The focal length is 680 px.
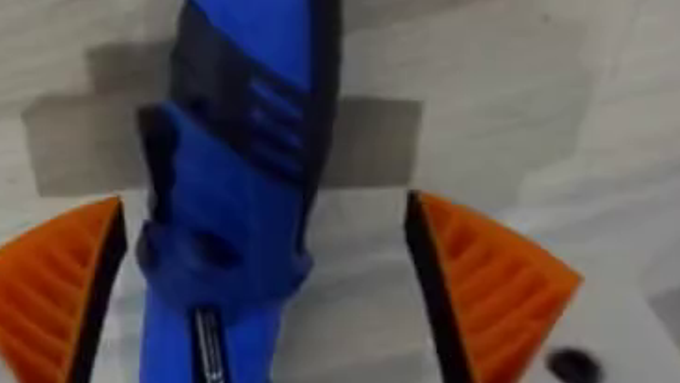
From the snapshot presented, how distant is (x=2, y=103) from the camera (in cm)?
19.6

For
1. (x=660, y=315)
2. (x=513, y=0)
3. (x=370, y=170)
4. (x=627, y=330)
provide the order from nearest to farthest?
(x=627, y=330) → (x=513, y=0) → (x=370, y=170) → (x=660, y=315)

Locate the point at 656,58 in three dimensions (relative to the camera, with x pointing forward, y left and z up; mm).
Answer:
(230, -99, 42)

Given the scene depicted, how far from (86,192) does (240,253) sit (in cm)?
6.3

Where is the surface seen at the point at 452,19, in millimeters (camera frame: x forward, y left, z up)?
(210, -33, 52)

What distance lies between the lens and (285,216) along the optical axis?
0.194 meters

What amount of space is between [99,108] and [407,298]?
137 millimetres

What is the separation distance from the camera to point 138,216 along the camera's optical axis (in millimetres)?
226

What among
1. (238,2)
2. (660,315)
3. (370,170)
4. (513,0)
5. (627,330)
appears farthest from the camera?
(660,315)

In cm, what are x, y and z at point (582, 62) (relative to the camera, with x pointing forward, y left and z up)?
(22.6, -7.5, 4.1)

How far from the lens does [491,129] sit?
0.233m

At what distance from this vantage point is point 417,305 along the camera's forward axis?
27.2 centimetres

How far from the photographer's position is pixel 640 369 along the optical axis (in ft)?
0.371

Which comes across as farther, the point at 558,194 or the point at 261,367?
the point at 558,194

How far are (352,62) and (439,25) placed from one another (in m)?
0.028

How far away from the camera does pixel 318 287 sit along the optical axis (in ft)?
0.848

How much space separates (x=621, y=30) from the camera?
0.222 metres

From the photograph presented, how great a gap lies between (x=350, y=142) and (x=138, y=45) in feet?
0.246

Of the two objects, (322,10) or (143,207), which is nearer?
(322,10)

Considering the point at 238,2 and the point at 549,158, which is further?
the point at 549,158

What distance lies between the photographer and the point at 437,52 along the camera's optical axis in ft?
0.704

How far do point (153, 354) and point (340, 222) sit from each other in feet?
0.259

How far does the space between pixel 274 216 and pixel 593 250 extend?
13.9 cm
